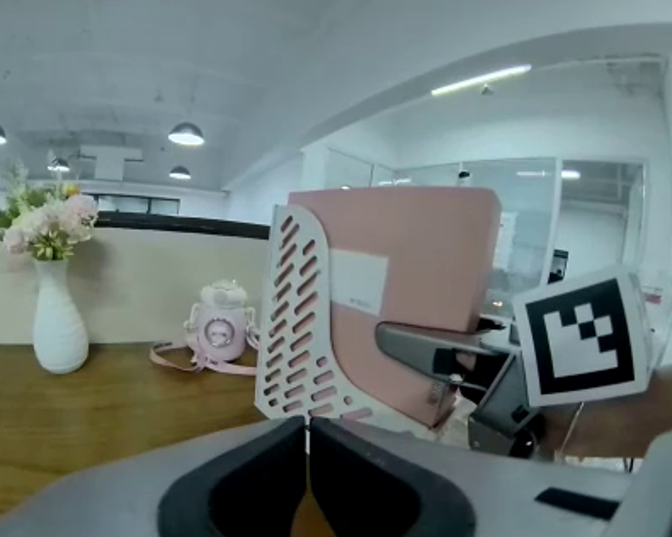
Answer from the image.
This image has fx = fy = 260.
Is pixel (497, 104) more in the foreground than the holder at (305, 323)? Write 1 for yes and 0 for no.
0

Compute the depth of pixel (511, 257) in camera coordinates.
2.827 m

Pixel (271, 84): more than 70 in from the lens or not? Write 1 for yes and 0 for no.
1

